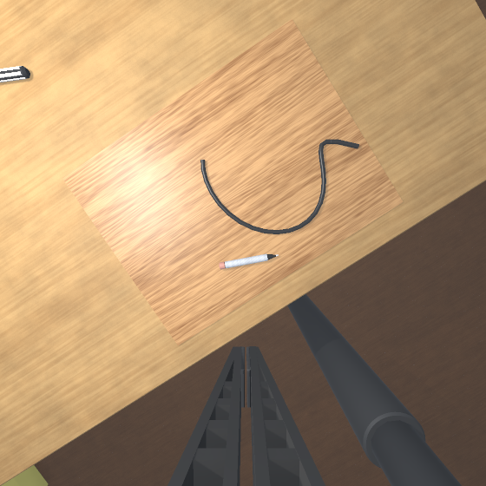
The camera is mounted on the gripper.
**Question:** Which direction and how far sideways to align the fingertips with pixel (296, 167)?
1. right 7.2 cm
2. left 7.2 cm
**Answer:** 1

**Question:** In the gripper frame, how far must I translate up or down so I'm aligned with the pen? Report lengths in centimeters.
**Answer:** Up 0.8 cm.

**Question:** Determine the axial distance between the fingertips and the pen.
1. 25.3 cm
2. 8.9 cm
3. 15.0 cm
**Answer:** 1

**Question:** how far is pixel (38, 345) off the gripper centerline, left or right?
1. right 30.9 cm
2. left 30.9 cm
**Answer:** 2

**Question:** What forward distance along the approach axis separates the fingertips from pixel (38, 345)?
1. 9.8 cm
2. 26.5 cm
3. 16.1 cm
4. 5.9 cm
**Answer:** 2

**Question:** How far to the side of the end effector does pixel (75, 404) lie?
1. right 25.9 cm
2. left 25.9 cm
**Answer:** 2

